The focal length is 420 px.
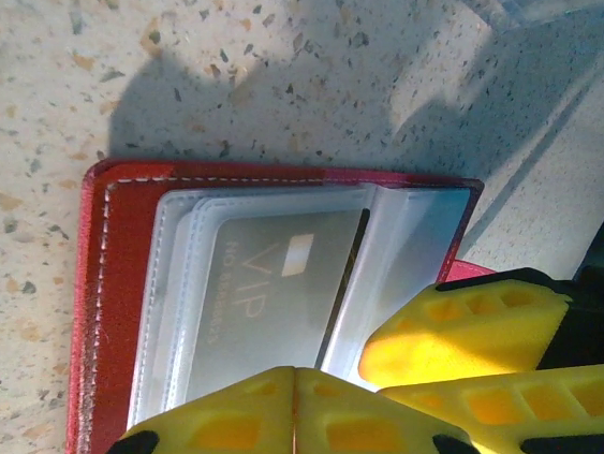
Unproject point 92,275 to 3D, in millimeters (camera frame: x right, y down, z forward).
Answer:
(-36, 8, 70)

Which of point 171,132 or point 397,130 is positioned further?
point 397,130

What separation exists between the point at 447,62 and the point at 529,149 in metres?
0.117

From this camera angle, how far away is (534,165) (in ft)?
0.792

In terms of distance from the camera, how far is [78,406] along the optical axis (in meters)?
0.080

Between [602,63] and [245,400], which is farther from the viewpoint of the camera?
[602,63]

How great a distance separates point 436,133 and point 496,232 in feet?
0.396

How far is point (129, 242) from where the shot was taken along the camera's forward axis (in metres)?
0.072

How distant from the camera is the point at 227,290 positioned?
91mm

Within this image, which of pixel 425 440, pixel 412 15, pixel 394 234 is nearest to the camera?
pixel 425 440

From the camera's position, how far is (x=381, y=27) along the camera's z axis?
10.6cm

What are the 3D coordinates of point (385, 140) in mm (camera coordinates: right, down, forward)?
(25, -26, 127)

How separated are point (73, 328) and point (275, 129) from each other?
0.059 metres

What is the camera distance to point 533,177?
250 mm

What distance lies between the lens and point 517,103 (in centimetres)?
18.6

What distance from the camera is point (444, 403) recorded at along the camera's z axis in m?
0.102

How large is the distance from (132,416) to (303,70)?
0.279 ft
